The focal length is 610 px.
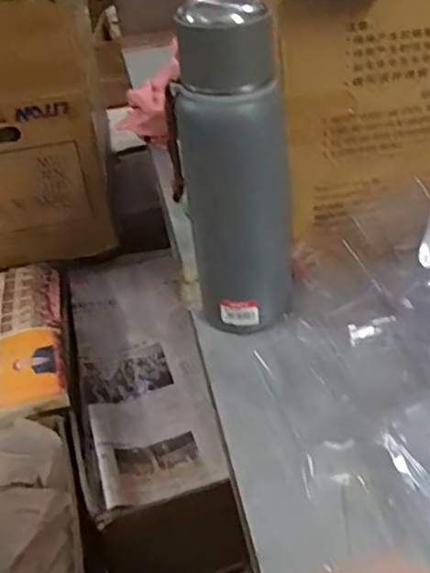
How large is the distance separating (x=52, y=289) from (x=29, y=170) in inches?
8.44

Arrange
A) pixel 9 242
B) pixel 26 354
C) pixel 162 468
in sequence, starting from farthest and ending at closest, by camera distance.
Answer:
pixel 9 242, pixel 26 354, pixel 162 468

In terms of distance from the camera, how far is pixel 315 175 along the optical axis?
56.3cm

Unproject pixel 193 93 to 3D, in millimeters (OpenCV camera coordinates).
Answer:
(-15, -139, 429)

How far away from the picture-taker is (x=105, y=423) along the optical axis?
3.083 ft

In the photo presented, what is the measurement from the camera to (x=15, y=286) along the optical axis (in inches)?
44.49

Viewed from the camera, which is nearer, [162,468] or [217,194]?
[217,194]

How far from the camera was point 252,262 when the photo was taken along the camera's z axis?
515 mm

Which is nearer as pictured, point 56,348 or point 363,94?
point 363,94

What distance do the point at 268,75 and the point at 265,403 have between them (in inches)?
9.58

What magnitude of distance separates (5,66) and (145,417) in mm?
573

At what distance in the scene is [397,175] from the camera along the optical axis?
0.558m

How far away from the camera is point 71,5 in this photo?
2.998 ft

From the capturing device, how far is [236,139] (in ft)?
1.461

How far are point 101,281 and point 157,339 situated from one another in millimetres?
198

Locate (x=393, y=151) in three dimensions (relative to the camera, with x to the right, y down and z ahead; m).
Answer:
(0.165, -0.125, 0.547)

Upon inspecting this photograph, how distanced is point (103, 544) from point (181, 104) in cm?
59.2

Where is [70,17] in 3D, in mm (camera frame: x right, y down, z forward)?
(-220, -409, 909)

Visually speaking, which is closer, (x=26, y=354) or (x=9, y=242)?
(x=26, y=354)

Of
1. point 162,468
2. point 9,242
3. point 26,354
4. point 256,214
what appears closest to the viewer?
point 256,214

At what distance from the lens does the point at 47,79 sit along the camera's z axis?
96.5 cm

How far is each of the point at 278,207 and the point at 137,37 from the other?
1102 millimetres

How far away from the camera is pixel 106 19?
2.633 meters
